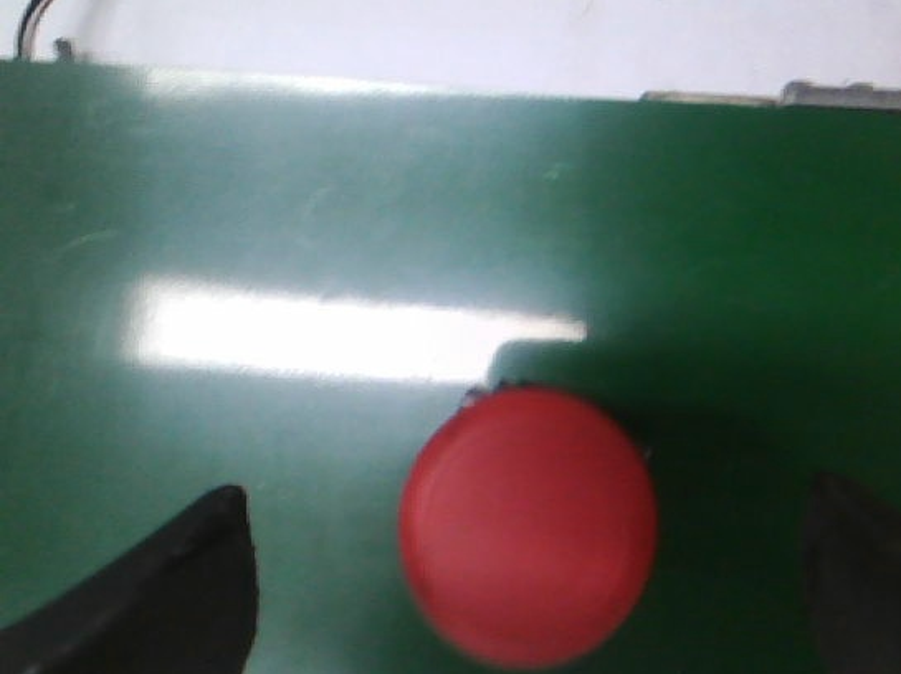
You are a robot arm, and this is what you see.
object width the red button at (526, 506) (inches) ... 1.6
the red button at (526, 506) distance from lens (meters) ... 0.126
